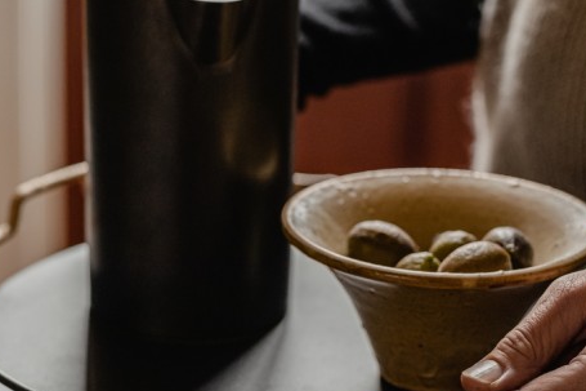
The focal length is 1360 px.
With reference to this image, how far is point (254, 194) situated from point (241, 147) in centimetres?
3

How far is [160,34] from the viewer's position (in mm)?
638

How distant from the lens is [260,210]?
2.26 ft

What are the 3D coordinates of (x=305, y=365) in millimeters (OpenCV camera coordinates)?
(6, 83, 663)

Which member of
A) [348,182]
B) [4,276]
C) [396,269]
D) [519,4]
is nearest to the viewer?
[396,269]

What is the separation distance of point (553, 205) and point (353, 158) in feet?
4.07

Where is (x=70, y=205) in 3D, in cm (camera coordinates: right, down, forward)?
(-30, 1, 185)

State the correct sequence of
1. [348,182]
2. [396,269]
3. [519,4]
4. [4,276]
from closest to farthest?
[396,269] < [348,182] < [519,4] < [4,276]

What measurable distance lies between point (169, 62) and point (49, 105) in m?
1.01

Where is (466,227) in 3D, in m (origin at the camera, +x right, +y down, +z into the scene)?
(0.09, 0.02, 0.71)

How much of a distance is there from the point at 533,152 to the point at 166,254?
0.28 metres

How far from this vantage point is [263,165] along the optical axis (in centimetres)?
68

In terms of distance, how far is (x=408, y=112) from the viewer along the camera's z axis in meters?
1.91

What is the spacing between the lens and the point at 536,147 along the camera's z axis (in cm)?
84

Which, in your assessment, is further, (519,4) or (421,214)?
(519,4)

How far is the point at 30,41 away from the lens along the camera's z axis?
4.94 feet

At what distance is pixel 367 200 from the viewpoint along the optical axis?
70cm

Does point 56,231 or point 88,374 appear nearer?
point 88,374

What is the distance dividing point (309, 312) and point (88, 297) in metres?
0.12

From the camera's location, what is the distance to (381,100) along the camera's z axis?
74.5 inches

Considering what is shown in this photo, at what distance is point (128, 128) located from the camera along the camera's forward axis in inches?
26.1

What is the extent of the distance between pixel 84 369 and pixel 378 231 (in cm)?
15

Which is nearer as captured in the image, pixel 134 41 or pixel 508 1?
pixel 134 41
